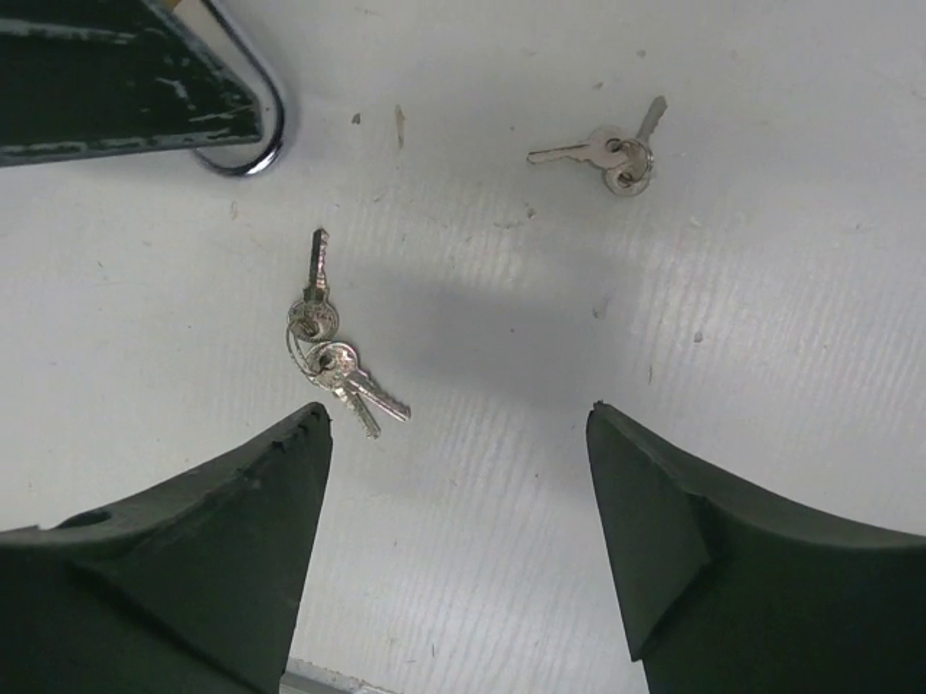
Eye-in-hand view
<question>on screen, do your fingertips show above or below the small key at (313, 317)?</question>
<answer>below</answer>
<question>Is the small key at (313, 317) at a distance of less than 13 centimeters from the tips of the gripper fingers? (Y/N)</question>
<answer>Y</answer>
